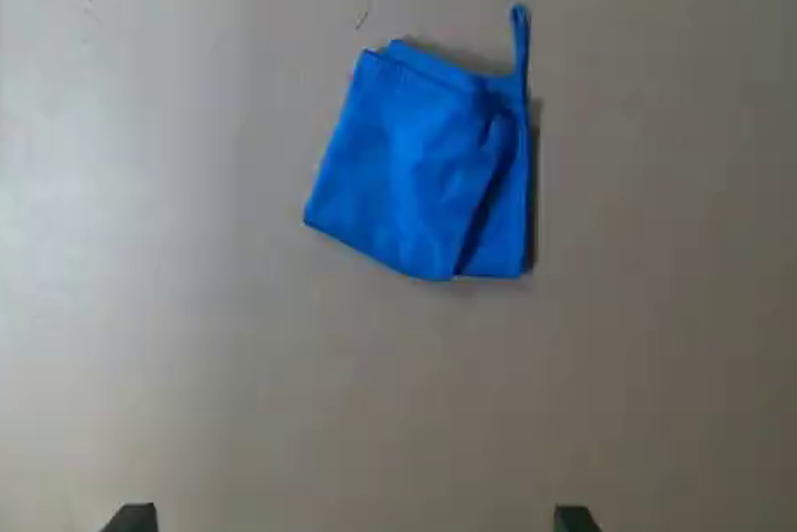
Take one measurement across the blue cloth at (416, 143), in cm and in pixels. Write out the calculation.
True span ≈ 15.7 cm
Edge pixels: (416, 50), (416, 275)
Span in pixels = 275 − 50 = 225 px
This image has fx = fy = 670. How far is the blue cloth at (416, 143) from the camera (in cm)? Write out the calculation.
Depth = focal length × true span / span in pixels = 670 × 15.7 / 225 = 46.8 cm
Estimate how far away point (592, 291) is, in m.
0.509
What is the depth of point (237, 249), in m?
0.514
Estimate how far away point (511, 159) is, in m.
0.474
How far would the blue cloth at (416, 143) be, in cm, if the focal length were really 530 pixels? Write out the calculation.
Depth = focal length × true span / span in pixels = 530 × 15.7 / 225 = 37.0 cm
